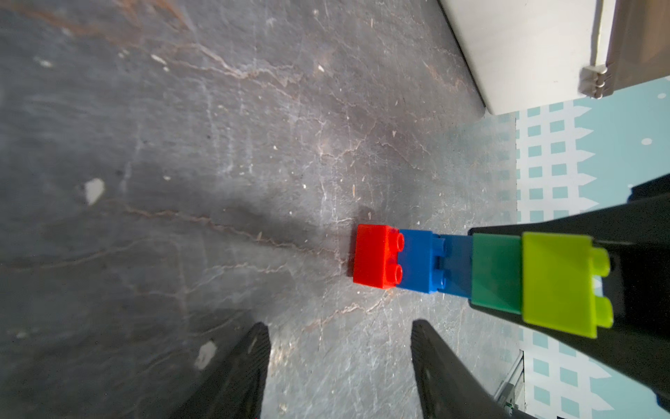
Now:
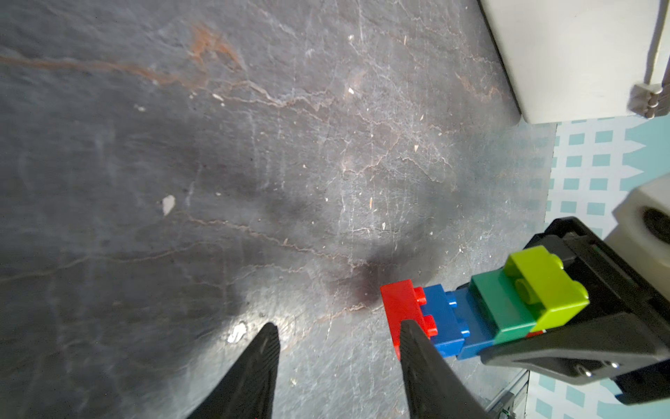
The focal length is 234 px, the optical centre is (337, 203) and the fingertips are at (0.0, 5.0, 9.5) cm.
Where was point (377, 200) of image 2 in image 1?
[360, 187]
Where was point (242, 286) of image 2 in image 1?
[207, 294]
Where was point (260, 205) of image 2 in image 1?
[224, 192]
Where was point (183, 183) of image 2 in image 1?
[115, 163]
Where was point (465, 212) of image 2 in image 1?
[447, 200]
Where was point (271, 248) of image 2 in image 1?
[241, 244]
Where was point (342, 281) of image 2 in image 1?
[330, 279]
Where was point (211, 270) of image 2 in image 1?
[163, 275]
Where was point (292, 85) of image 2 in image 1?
[253, 54]
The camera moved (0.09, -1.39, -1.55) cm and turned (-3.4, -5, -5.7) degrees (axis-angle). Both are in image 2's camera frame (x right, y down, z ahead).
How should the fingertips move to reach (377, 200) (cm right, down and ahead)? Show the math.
Match in image 1: (360, 187)
Lens distortion: small
Without the rotation = (360, 187) rotated by (3.4, 5, 5.7) degrees = (383, 176)
Disparity in y = 176 - 200 = -24 px
Pixels from centre = 176 - 203 = -27 px
Depth = (focal length · move down - pixels from centre · move ahead) / disparity = (234 · (-1.39) - (-27) · (-1.55)) / (-24) = (-325.26 - 41.85) / (-24) = -367.11 / (-24) = 15.3 cm
Right of the camera = (x - centre x) · depth / focal length = (377 - 337) · 15.3 / 234 = 2.6 cm
Down from the camera = (y - centre y) · depth / focal length = (200 - 203) · 15.3 / 234 = -0.2 cm
From the fingertips = (right, down, depth) - fingertips = (2.6, -0.2, 15.3) - (0.0, 5.0, 9.5) = (2.6, -5.2, 5.8) cm
Is that point where the fingertips would close? no
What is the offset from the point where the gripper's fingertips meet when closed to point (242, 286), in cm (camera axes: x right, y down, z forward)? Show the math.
Match in image 1: (207, 294)
Lens distortion: small
Without the rotation = (207, 294) rotated by (3.4, 5, 5.7) degrees = (228, 263)
Disparity in y = 263 - 286 = -23 px
Pixels from centre = 263 - 203 = 60 px
Depth = (focal length · move down - pixels from centre · move ahead) / disparity = (234 · (-1.39) - 60 · (-1.55)) / (-23) = (-325.26 - (-93)) / (-23) = -232.26 / (-23) = 10.1 cm
Right of the camera ≈ -4.1 cm
Down from the camera ≈ 3.4 cm
From the fingertips = (right, down, depth) - fingertips = (-4.1, 3.4, 10.1) - (0.0, 5.0, 9.5) = (-4.1, -1.6, 0.6) cm
Is that point where the fingertips would close? maybe
